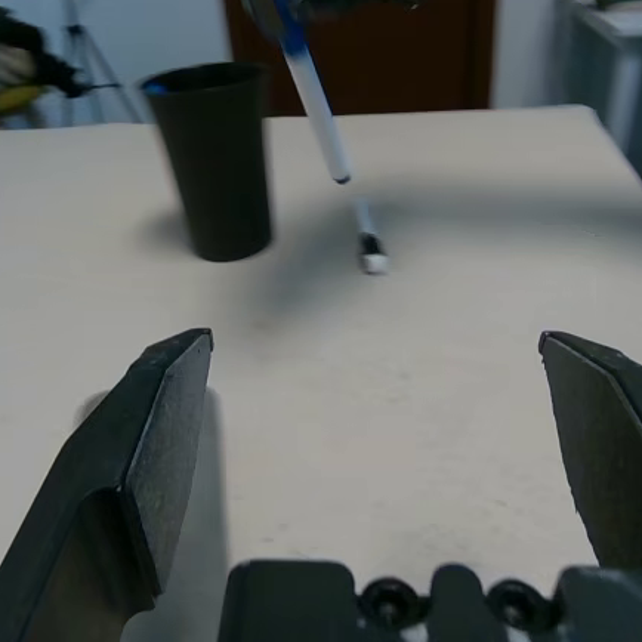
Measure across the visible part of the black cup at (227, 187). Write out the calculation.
True size ≈ 13.2 cm
Edges: (200, 66), (243, 258)
Apparent size = sqrt((243 - 200)^2 + (258 - 66)^2) = 197 px
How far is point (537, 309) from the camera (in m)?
0.308
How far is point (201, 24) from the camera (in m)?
2.037
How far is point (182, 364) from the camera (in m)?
0.104
